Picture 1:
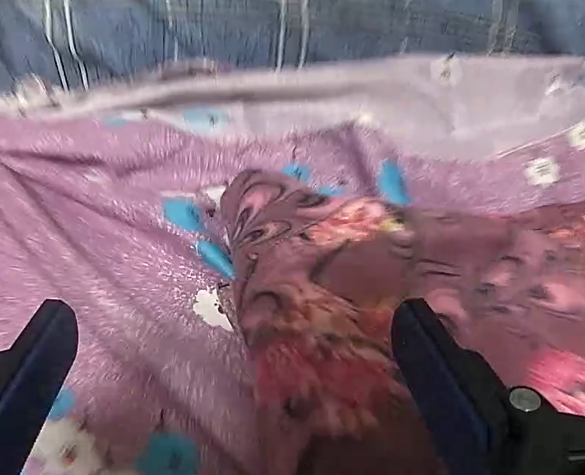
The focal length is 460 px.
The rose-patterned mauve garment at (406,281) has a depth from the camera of 16.4 centimetres.
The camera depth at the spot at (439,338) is 9.9 centimetres.
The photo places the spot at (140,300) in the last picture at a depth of 17.7 centimetres.
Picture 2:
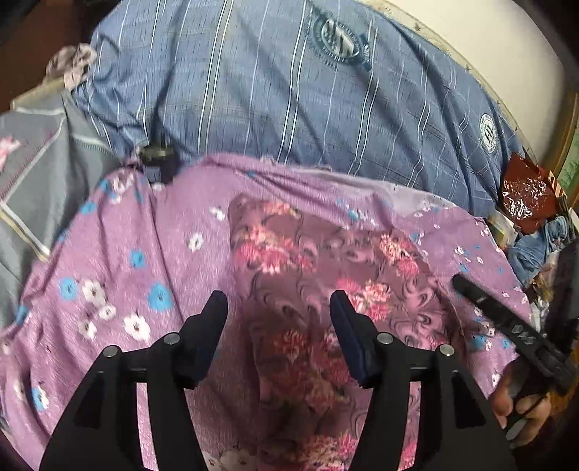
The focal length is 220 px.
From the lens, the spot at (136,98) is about 26.5 centimetres away.
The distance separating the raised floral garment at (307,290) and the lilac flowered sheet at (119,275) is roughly 17.8 centimetres.
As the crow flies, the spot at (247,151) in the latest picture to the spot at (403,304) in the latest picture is 32.0 centimetres.
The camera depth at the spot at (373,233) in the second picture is 25.5 centimetres.
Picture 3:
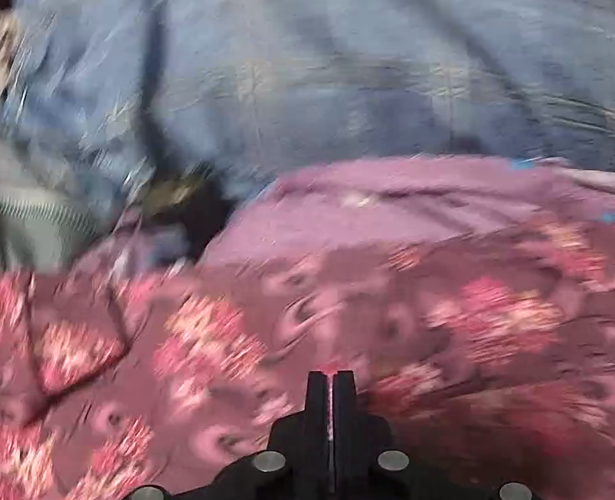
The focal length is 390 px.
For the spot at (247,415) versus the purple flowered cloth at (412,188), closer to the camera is the spot at (247,415).
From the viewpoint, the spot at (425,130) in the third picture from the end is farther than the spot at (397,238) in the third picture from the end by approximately 11.0 centimetres.
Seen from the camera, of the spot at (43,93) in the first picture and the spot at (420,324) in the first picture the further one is the spot at (43,93) in the first picture.
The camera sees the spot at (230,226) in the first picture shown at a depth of 18.4 centimetres.
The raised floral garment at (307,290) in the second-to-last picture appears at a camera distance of 17.2 centimetres.
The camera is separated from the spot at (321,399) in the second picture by 11.2 centimetres.
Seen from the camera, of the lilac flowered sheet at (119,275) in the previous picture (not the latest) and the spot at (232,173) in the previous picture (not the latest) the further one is the spot at (232,173) in the previous picture (not the latest).
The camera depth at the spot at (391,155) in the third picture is 26.6 centimetres.
